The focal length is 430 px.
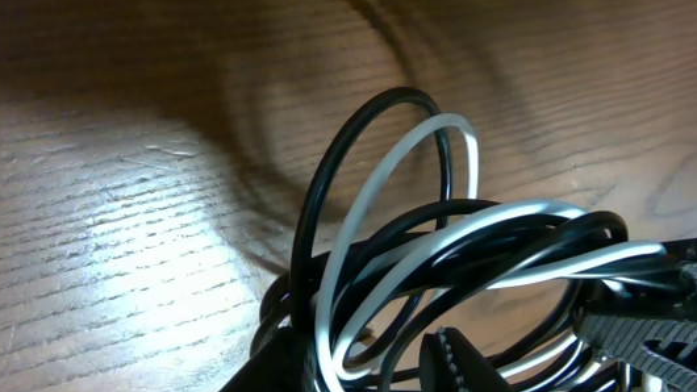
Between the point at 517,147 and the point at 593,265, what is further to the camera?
the point at 517,147

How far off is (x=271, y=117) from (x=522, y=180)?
5.04 inches

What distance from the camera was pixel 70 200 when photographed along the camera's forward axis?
124 millimetres

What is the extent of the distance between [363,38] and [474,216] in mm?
77

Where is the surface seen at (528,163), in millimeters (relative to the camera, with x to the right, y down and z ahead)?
(86, -15, 200)

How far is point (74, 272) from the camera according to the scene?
0.433 feet

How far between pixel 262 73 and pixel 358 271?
0.070m

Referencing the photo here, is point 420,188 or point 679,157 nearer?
point 420,188

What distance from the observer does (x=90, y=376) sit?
147 millimetres

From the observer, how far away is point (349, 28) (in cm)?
13.9

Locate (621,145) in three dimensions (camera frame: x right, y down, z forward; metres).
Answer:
(0.152, -0.028, 0.229)

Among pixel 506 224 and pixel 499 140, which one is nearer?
pixel 506 224

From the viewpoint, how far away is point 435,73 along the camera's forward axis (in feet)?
0.525

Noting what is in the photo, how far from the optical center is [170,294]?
0.148m

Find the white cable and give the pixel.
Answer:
(375,183)

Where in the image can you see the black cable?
(326, 170)

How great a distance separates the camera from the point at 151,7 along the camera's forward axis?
0.115 meters

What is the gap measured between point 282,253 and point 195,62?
2.85 inches

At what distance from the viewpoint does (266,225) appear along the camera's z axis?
6.05 inches
